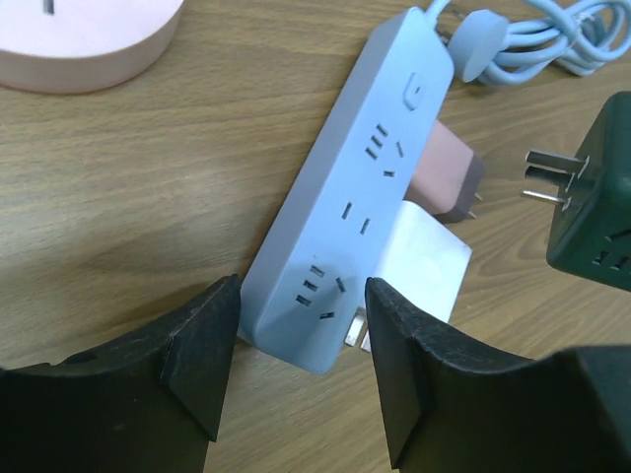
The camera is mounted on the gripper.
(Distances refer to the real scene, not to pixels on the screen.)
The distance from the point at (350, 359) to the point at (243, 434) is 63 mm.
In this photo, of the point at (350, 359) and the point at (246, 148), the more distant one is the point at (350, 359).
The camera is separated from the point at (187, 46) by 159 mm.
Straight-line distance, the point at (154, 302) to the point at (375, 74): 134 mm.
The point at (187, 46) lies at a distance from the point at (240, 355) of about 132 mm.
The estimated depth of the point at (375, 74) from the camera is 171 mm.
